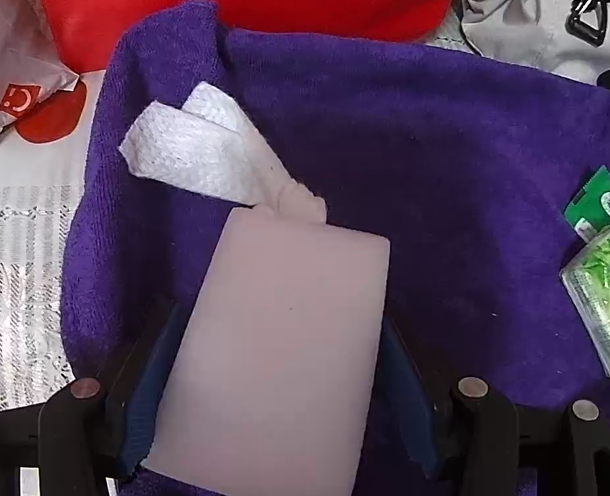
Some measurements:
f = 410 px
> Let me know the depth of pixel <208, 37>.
About 146 mm.
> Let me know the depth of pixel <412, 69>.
About 188 mm.
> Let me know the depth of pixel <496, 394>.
About 76 mm.
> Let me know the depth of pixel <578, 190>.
About 221 mm.
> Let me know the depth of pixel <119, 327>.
About 112 mm.
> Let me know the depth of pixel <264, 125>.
About 181 mm.
